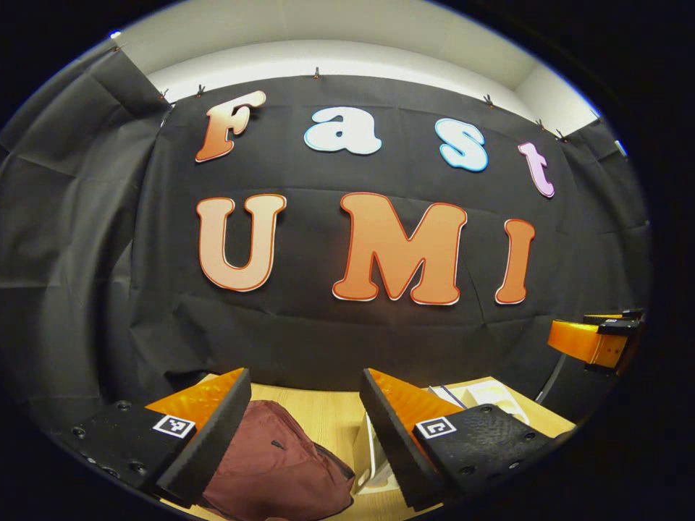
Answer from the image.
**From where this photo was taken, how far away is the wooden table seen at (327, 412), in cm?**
About 54.3 cm

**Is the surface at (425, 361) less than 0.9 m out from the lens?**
Yep

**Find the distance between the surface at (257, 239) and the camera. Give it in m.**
About 0.570 m

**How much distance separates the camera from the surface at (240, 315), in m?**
About 0.593 m

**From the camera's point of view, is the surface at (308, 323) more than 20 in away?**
Yep

